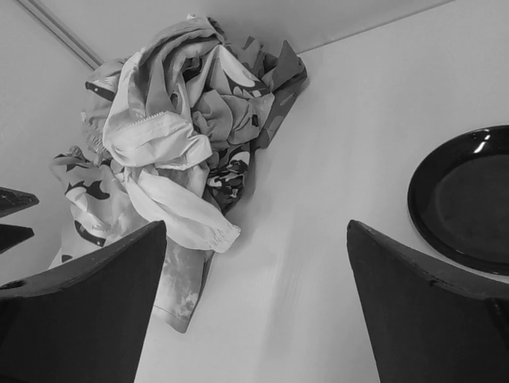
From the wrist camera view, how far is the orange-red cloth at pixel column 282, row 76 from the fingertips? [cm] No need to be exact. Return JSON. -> {"answer_cm": 38}
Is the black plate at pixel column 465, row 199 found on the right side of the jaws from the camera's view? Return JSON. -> {"answer": true}
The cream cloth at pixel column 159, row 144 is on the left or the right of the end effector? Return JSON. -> {"answer": "left"}
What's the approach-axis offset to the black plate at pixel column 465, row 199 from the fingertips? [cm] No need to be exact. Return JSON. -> {"answer_cm": 9}
